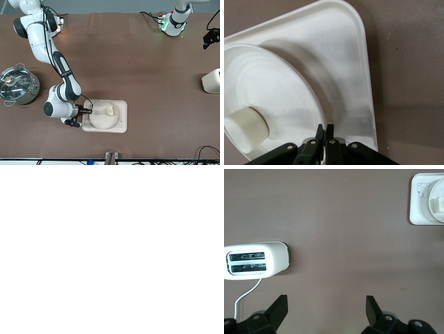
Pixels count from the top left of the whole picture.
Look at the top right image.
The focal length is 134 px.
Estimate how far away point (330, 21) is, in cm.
12.9
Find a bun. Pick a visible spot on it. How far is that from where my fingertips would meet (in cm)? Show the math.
Where the fingertips would meet: at (326, 131), depth ~ 16.4 cm
Bun: at (244, 128), depth ~ 18.8 cm
Ahead = object depth - fingertip depth = 18.8 - 16.4 = 2.4 cm
Right of the fingertips ~ -11.8 cm
Down from the fingertips ~ 0.4 cm
Total distance = sqrt(ahead**2 + right**2 + down**2) = sqrt(2.4**2 + (-11.8)**2 + 0.4**2) = 12.0 cm
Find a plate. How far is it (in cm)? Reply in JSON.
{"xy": [268, 93], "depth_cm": 19.2}
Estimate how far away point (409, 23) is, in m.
0.107
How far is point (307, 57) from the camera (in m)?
0.152
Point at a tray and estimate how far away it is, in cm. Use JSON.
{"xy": [341, 61], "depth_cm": 13.9}
